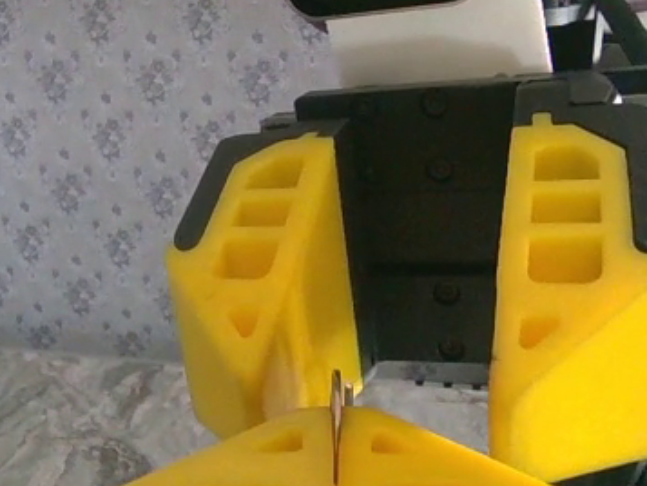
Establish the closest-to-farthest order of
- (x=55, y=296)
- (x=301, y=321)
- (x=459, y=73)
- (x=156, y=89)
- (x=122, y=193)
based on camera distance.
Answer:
(x=301, y=321) < (x=459, y=73) < (x=156, y=89) < (x=122, y=193) < (x=55, y=296)

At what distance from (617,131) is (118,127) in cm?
72.0

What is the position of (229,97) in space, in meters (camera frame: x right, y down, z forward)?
(-0.100, -0.156, 0.749)

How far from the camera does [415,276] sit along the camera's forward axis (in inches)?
6.76

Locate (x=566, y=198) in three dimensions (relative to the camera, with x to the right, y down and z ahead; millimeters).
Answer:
(40, -7, 118)

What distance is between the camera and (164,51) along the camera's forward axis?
2.438 feet

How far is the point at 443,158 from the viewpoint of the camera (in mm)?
160

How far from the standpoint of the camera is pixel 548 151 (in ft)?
0.420

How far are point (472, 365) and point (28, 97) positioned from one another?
74.1 centimetres

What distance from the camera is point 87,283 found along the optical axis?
33.85 inches

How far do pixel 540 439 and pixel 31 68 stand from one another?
31.39 inches

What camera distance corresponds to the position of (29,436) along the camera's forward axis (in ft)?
2.169

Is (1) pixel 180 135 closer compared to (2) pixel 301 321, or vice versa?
(2) pixel 301 321

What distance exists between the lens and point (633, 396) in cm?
10.1

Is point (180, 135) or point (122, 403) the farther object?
point (180, 135)

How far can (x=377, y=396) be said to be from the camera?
0.719 m

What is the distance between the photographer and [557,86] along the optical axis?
14.5cm

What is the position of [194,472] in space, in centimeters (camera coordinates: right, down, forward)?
(-1.3, 2.4, 7.5)

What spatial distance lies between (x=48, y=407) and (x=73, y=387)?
0.126ft

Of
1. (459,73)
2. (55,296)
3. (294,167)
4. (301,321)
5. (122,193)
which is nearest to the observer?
(301,321)

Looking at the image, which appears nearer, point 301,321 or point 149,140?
point 301,321

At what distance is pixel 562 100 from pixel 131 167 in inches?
27.97

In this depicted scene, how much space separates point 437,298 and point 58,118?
0.716m
